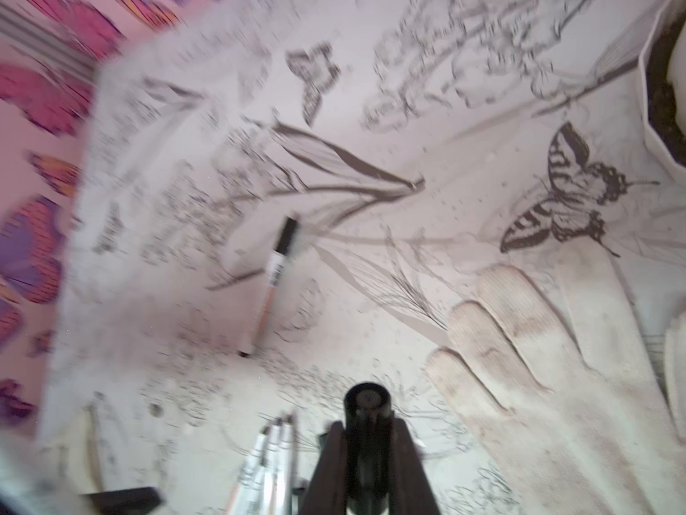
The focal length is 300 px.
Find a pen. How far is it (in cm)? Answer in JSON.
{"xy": [282, 249], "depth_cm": 29.8}
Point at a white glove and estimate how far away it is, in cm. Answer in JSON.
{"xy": [616, 470], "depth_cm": 16.9}
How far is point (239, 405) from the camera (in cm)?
31.1
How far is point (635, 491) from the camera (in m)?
0.165
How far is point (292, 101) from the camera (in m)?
0.330
